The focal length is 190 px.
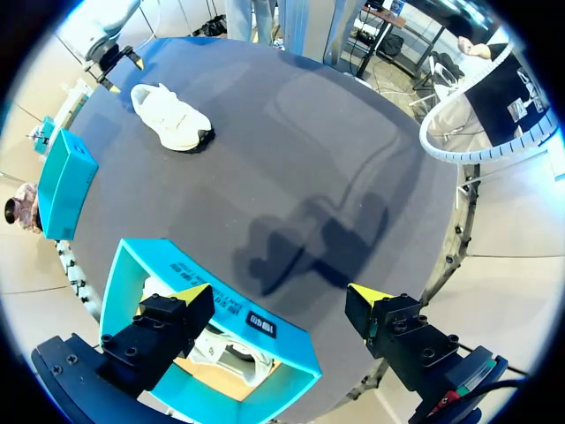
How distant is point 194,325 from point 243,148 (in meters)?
0.37

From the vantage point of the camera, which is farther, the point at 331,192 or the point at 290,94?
the point at 290,94

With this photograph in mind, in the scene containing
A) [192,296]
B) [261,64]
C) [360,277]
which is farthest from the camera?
[261,64]

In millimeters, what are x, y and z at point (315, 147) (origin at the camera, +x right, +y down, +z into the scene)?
(75, -148, 384)

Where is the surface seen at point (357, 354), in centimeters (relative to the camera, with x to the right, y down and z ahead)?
(18.2, 33.1, 32.8)

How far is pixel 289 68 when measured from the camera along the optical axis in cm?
41.5

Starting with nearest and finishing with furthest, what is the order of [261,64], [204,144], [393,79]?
1. [204,144]
2. [261,64]
3. [393,79]

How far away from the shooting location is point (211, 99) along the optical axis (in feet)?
1.31

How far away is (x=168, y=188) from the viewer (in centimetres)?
36.8

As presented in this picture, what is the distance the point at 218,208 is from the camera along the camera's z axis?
1.196 ft

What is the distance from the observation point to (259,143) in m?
0.38

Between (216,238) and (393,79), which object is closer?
(216,238)

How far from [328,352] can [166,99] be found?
2.229 feet

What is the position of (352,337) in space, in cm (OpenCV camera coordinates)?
(16.2, 27.5, 33.5)

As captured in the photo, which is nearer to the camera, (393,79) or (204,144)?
(204,144)

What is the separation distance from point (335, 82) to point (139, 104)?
20.51 inches

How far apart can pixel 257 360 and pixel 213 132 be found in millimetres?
480

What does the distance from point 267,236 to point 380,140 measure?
1.168ft

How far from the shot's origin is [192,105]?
15.58 inches

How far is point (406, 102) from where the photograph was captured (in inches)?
51.07

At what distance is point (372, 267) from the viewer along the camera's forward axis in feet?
1.17

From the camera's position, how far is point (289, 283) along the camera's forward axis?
349 mm

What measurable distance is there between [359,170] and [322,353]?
0.42 m
